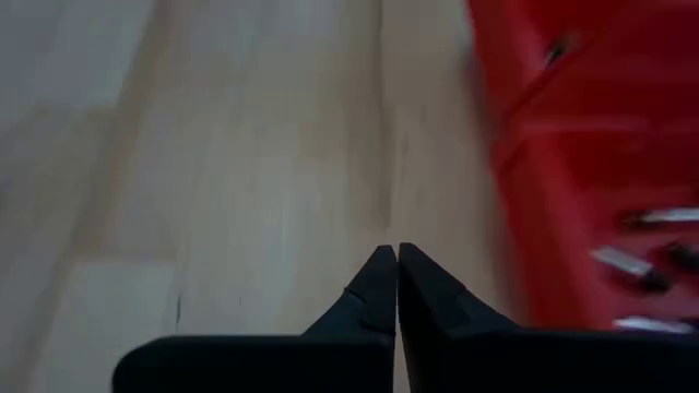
sensor-to-point x=671, y=242 distance	172 mm
point-to-point distance point x=289, y=257–point x=339, y=150	62 mm
point x=548, y=306 distance from point x=206, y=177	160 mm
far object point x=634, y=235 vs point x=548, y=306	Point x=634, y=235
point x=482, y=186 / point x=671, y=242 distance	93 mm
